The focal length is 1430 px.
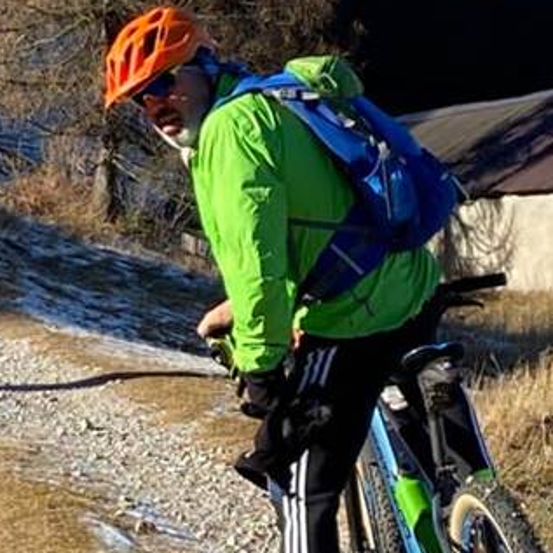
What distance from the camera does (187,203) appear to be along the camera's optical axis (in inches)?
868

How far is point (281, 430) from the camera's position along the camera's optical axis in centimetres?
357

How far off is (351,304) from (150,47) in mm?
814

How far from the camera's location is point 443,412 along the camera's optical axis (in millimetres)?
3756

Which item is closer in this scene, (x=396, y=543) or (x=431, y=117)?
(x=396, y=543)

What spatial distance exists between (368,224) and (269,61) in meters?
18.9

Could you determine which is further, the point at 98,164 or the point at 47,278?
the point at 98,164

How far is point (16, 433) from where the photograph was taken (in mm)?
7481

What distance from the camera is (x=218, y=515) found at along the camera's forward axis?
636 cm

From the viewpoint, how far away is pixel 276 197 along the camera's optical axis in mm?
3378

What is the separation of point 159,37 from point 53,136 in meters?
19.1

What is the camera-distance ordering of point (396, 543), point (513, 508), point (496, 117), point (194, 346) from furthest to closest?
point (496, 117)
point (194, 346)
point (396, 543)
point (513, 508)

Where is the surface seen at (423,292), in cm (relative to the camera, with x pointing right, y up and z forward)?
(38, -4, 375)

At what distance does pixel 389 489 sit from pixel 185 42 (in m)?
1.37

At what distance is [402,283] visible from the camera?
3679 millimetres

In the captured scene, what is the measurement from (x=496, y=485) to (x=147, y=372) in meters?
5.73

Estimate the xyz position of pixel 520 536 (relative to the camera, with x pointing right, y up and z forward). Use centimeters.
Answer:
(59, -62, 345)

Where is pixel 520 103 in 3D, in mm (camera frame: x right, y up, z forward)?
(5653, 3998, 33782)

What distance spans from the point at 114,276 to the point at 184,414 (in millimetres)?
6990

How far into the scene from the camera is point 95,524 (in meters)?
5.92

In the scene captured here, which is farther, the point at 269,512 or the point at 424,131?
the point at 424,131

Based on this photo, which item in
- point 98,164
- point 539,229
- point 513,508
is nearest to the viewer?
point 513,508

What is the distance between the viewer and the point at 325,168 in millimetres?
3525
